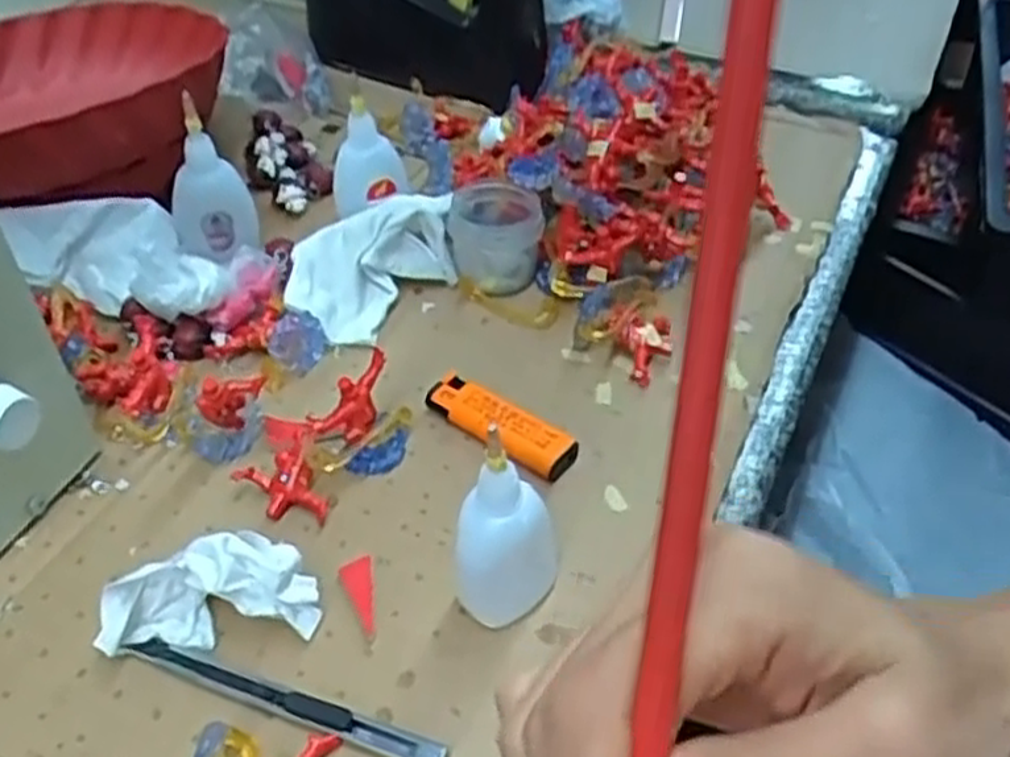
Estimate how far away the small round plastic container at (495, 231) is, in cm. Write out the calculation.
Opposite edges: (495, 179), (495, 295)
Actual size: about 6.7 cm
Apparent size = 295 - 179 = 116 px
Focal length: about 950 px
Depth = focal length * actual size / apparent size = 950 * 6.7 / 116 = 54.9 cm
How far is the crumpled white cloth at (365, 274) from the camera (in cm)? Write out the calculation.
Opposite edges: (284, 303), (445, 229)
Actual size: about 10.1 cm
Apparent size = sqrt((445 - 284)^2 + (303 - 229)^2) = 177 px
Depth = focal length * actual size / apparent size = 950 * 10.1 / 177 = 54.2 cm
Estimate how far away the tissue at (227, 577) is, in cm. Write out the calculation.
Opposite edges: (100, 603), (318, 581)
Actual size: about 9.0 cm
Apparent size = sqrt((318 - 100)^2 + (603 - 581)^2) = 219 px
Depth = focal length * actual size / apparent size = 950 * 9.0 / 219 = 39.0 cm
